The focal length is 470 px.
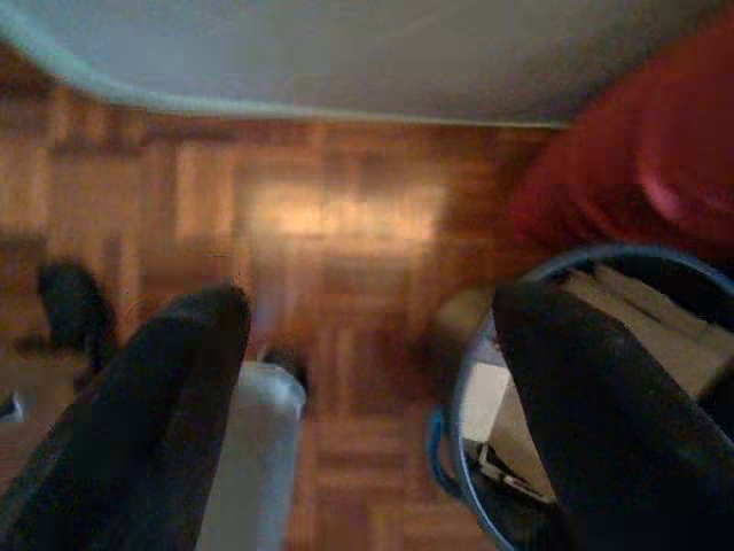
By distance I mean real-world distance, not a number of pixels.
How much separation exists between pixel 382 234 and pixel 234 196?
21.4 centimetres

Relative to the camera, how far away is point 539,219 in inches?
22.45

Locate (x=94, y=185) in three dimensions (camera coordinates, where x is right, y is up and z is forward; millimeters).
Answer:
(-373, 116, 633)

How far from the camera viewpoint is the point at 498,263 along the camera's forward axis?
0.67m

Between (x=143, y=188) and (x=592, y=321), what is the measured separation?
670 mm

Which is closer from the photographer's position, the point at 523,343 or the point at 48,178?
the point at 523,343

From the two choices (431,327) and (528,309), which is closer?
(528,309)

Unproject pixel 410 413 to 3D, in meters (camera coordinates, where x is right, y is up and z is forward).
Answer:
(0.062, -0.208, 0.674)

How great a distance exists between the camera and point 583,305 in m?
0.08

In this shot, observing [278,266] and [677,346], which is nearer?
[677,346]

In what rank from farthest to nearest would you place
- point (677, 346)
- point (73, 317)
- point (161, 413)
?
point (73, 317), point (677, 346), point (161, 413)

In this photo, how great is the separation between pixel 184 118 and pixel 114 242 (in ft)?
0.64

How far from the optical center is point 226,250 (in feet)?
2.14

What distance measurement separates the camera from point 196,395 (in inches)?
2.65

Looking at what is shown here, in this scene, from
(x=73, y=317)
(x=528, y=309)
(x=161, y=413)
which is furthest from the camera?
(x=73, y=317)

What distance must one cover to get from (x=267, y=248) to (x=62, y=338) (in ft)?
0.94

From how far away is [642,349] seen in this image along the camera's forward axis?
6.9 cm

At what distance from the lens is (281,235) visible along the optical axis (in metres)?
0.66

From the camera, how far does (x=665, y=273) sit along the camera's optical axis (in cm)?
40.4

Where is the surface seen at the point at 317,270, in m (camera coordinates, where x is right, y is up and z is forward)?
(-0.071, 0.000, 0.660)

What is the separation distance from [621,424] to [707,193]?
34.6 cm

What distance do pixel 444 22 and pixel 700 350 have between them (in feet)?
1.19

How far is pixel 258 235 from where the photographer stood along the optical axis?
654 millimetres
